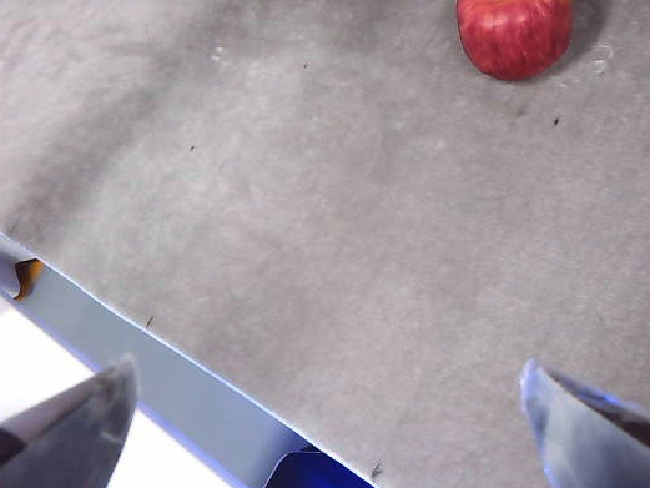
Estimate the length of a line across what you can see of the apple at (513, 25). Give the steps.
Real size ≈ 6.7 cm
Endpoints: (458, 25), (570, 25)
Size in pixels = 570 - 458 = 112 px
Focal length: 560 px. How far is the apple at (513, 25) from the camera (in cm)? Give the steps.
Depth = focal length × real size / size in pixels = 560 × 6.7 / 112 = 33.5 cm
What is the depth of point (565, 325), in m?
0.317
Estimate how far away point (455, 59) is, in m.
0.415
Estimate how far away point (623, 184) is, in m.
0.333
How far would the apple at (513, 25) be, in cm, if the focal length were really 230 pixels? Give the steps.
Depth = focal length × real size / size in pixels = 230 × 6.7 / 112 = 13.8 cm
